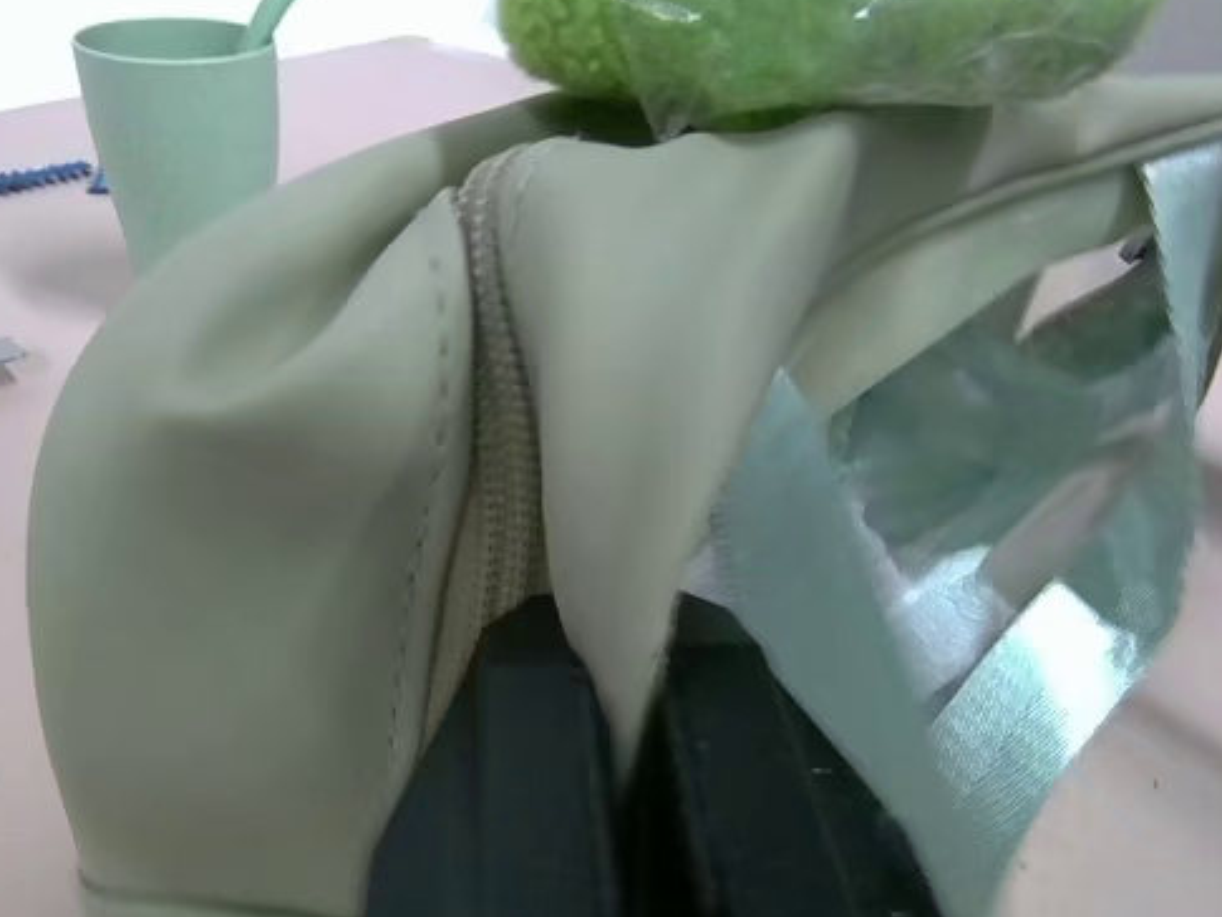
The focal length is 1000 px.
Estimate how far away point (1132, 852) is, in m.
0.23
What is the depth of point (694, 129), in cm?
10.2
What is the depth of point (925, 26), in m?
0.10
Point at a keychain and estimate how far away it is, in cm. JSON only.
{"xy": [815, 26], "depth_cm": 9.6}
